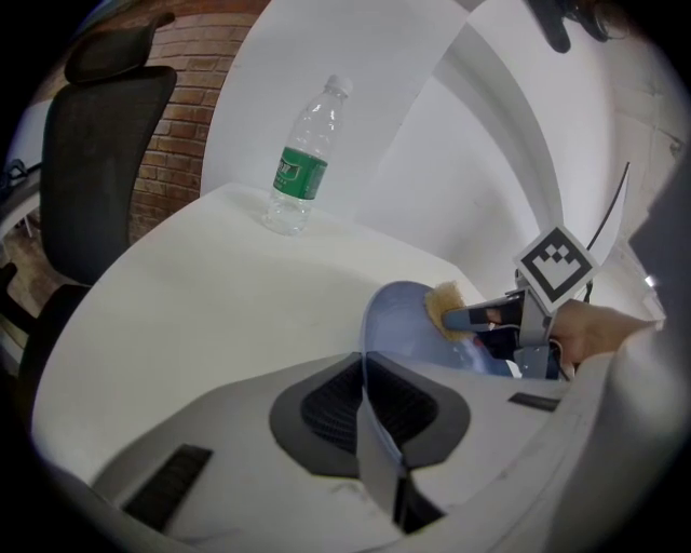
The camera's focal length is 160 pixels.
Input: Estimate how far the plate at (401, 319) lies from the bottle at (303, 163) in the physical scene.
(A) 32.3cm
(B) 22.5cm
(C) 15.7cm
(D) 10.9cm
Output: (B)
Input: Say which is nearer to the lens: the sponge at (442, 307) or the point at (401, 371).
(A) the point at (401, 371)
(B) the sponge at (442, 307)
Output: (A)
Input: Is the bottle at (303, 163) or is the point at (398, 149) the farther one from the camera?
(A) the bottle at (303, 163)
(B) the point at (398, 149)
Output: (B)
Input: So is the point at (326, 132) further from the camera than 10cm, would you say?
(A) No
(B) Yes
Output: (B)
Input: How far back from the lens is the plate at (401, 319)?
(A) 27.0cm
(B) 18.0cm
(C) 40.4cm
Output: (B)
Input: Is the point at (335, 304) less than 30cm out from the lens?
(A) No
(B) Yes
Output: (B)
